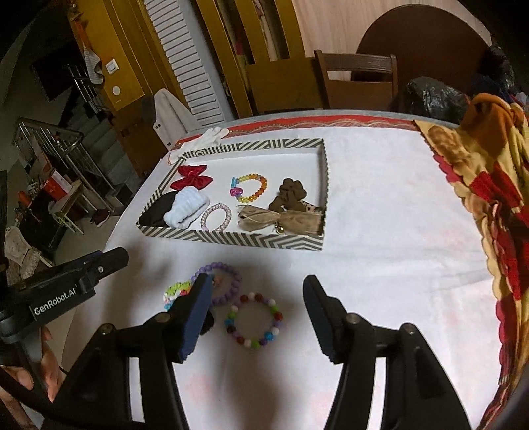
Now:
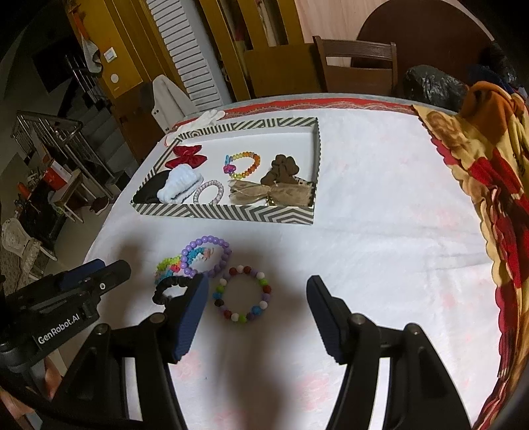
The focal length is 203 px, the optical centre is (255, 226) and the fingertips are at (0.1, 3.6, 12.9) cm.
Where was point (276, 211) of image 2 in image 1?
[286, 239]
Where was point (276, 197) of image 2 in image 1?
[286, 225]
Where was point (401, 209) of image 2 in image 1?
[408, 231]
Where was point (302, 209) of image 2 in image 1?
[312, 238]
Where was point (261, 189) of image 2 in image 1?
[270, 216]
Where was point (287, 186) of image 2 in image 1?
[296, 213]
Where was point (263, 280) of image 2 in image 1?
[275, 307]
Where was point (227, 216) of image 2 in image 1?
[236, 243]
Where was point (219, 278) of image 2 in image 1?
[230, 305]
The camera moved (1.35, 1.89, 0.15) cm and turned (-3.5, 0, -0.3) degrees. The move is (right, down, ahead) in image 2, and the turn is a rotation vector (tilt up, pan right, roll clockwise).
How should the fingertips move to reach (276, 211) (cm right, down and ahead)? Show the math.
In image 1: (286, 239)
Lens distortion: small
With the camera's turn undone = (286, 239) rotated by (3.5, 0, 0.3) degrees = (286, 227)
Shift in y = 227 − 211 = 16 px
Pixels from centre = 227 − 226 = 1 px
Depth = (focal length × move down − pixels from centre × move ahead) ÷ shift = (203 × 1.89 − 1 × 0.15) ÷ 16 = (383.67 − 0.15) ÷ 16 = 383.52 ÷ 16 = 24.0 cm
Right of the camera = (x − centre x) × depth ÷ focal length = (276 − 255) × 24.0 ÷ 203 = 2.5 cm
Down from the camera = (y − centre y) × depth ÷ focal length = (211 − 226) × 24.0 ÷ 203 = -1.8 cm
Offset = (right, down, depth) − fingertips = (2.5, -1.8, 24.0) − (0.1, 3.6, 12.9) = (2.4, -5.4, 11.1) cm
Between the fingers? no
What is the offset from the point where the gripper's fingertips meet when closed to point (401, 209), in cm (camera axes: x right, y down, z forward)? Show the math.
In image 1: (408, 231)
Lens distortion: too large to triangulate
Estimated depth ≈ 23.1 cm
Right of the camera ≈ 20.6 cm
Down from the camera ≈ -2.4 cm
Offset = (right, down, depth) − fingertips = (20.6, -2.4, 23.1) − (0.1, 3.6, 12.9) = (20.5, -6.0, 10.2) cm
Between the fingers? no
